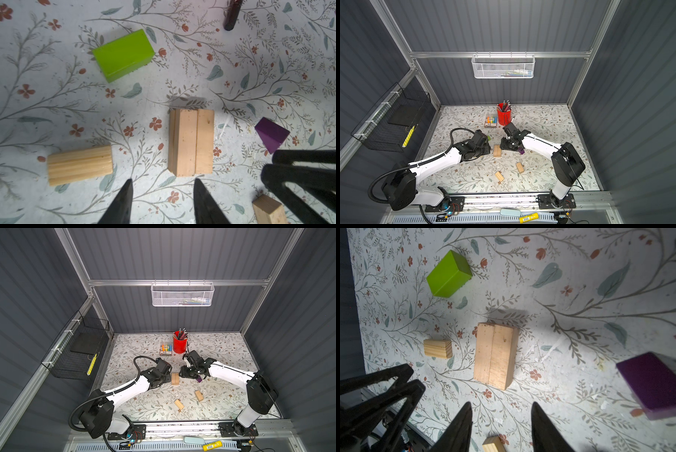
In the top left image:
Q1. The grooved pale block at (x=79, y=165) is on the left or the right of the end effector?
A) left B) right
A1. A

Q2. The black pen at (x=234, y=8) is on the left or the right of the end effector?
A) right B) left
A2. A

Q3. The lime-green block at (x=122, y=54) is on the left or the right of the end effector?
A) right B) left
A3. B

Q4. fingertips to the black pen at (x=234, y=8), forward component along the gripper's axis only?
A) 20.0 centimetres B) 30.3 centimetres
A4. A

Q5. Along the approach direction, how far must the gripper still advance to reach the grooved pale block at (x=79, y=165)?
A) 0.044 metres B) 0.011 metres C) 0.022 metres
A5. A

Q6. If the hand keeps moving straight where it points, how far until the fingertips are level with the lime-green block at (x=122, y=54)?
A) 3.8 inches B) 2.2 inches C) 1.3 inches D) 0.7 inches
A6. A

